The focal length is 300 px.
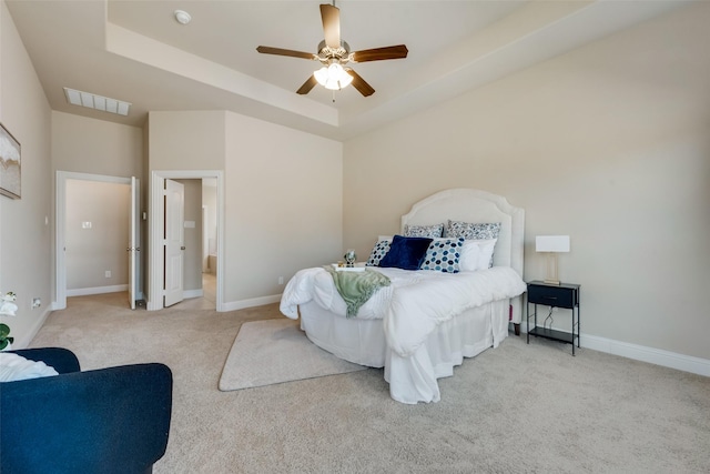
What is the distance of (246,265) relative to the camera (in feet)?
15.3

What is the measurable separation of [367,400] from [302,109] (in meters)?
4.03

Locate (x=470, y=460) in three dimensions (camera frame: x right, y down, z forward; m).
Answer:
(0.58, 1.12, 1.52)

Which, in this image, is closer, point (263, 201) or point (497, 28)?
point (497, 28)

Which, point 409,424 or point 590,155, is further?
point 590,155

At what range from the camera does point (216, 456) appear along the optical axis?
1.55m

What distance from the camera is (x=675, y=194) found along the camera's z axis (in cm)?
251

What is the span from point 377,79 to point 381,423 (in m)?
3.91

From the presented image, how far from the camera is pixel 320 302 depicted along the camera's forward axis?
9.20ft

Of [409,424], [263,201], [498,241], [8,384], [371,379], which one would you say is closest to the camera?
[8,384]

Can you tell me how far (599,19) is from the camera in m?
2.56

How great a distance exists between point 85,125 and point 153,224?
2.01m

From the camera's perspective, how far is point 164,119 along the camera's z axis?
171 inches

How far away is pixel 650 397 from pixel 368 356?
196 centimetres

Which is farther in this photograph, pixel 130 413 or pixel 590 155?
pixel 590 155

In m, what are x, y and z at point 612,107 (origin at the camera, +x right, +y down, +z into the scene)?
(2.39, -1.20, 2.80)

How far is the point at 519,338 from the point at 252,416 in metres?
2.77

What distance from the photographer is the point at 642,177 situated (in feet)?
8.70

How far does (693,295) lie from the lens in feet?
7.98

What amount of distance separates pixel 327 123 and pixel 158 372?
447cm

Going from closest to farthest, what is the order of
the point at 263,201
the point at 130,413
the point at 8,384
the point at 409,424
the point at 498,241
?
the point at 8,384 < the point at 130,413 < the point at 409,424 < the point at 498,241 < the point at 263,201

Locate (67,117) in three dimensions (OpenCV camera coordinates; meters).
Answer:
(-4.32, -1.80, 4.54)

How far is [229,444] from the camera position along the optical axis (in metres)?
1.64
